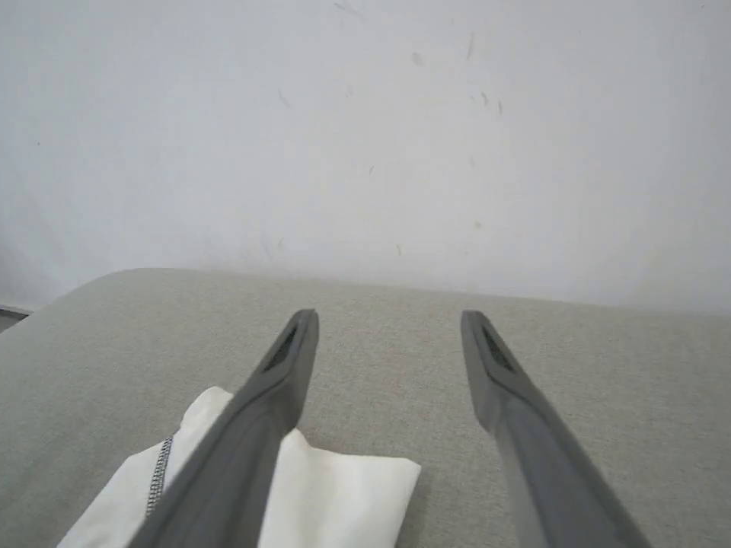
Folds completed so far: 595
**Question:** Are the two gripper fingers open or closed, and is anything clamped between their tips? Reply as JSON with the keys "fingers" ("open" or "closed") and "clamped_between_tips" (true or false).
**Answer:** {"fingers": "open", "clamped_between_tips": false}

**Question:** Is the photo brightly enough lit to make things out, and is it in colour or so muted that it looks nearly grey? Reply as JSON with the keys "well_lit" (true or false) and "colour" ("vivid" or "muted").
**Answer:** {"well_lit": true, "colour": "muted"}

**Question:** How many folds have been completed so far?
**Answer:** So far, 595 folds have been completed.

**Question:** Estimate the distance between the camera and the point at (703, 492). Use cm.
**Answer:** 21 cm.

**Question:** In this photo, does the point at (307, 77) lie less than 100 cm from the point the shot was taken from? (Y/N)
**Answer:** Y.

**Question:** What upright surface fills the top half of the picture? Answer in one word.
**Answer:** Wall

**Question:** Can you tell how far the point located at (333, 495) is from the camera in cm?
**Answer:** 24 cm.

